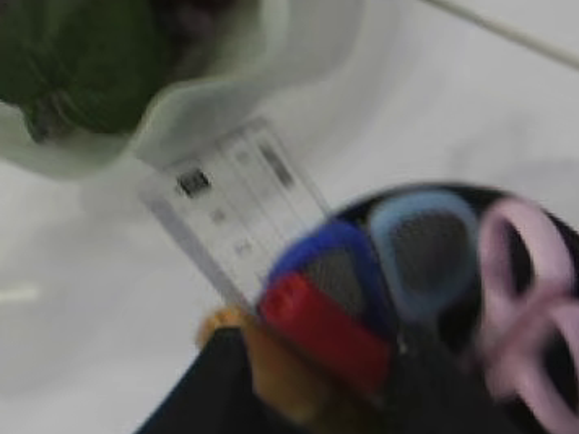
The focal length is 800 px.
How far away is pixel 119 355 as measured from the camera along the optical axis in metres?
0.31

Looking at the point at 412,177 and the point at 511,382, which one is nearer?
the point at 511,382

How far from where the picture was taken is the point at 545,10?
0.31m

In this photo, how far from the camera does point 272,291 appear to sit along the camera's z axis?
0.541ft

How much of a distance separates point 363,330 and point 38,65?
19.1 cm

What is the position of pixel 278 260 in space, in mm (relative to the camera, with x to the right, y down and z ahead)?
(-2, 9, 169)

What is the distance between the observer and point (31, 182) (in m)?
0.36

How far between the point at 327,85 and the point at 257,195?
181mm

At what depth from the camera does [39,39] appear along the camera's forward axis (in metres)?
0.30

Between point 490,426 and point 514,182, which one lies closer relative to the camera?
point 490,426

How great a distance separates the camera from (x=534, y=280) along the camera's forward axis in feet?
0.51

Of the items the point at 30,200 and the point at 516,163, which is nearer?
the point at 516,163

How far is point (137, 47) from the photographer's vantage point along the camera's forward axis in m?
0.31

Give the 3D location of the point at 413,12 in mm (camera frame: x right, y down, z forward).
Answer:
(52, -86, 330)

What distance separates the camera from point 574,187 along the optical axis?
0.895 ft

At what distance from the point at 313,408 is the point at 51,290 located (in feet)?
0.63

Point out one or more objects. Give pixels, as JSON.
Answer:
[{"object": "clear ruler", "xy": [243, 208]}]

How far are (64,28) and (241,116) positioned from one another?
80mm
